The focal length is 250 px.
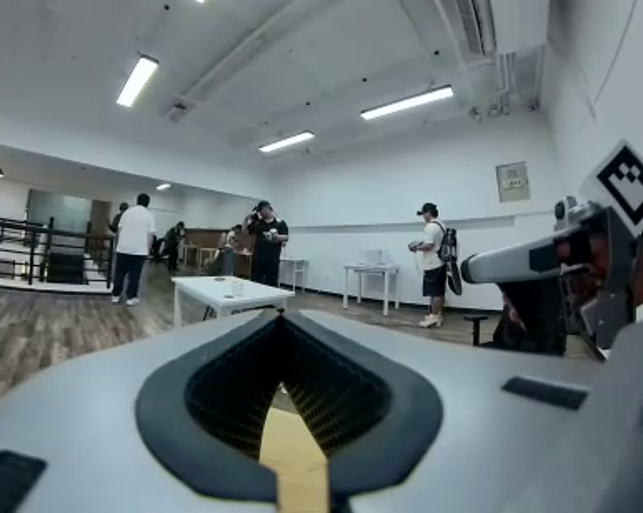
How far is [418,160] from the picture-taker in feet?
13.90

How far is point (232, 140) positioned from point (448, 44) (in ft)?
14.68

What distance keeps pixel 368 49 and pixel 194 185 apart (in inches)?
157.69

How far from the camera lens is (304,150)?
529.6 centimetres

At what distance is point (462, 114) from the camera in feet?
12.01

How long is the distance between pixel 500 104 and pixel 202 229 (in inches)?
262.70

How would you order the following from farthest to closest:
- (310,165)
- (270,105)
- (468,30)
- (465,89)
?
(310,165), (270,105), (465,89), (468,30)

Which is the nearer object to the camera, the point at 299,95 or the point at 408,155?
the point at 299,95

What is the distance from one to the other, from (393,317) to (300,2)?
4.24 m

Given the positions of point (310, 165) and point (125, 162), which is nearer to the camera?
point (125, 162)

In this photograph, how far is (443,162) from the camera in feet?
13.13

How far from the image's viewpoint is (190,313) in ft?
10.87

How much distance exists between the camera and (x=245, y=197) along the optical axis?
5.65m

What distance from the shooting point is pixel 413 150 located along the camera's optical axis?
4258 mm

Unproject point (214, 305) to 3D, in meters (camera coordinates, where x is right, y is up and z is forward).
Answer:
(-0.640, -0.321, 1.479)

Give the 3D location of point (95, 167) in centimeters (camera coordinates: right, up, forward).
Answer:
(-370.9, 128.9, 298.0)

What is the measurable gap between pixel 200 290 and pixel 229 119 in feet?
12.48

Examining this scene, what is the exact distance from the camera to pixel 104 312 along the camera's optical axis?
2590 millimetres

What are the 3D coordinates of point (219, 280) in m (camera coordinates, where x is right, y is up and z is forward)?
(-0.874, -0.235, 2.109)

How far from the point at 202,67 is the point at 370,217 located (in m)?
3.90

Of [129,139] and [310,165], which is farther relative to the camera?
[310,165]

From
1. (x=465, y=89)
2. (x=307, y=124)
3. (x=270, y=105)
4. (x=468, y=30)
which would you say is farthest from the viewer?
(x=307, y=124)

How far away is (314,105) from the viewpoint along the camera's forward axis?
3.69 meters
